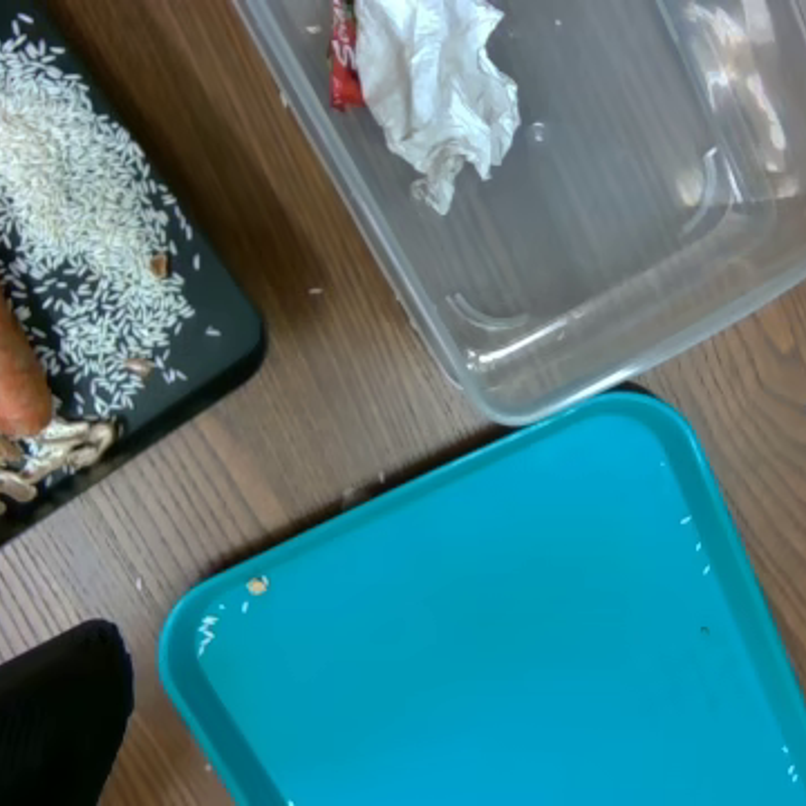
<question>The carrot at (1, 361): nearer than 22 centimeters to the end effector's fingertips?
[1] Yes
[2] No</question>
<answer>[2]</answer>
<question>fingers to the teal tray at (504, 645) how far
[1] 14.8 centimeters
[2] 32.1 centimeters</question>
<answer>[2]</answer>
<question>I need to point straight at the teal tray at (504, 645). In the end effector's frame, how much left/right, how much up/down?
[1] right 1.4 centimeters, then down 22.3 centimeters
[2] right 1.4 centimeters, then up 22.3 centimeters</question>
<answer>[1]</answer>
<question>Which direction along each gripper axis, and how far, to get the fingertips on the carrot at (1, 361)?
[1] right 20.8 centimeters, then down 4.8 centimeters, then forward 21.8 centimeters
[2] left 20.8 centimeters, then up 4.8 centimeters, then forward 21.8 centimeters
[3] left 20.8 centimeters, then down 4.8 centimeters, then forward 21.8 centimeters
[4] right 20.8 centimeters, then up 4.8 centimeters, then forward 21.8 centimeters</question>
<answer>[3]</answer>
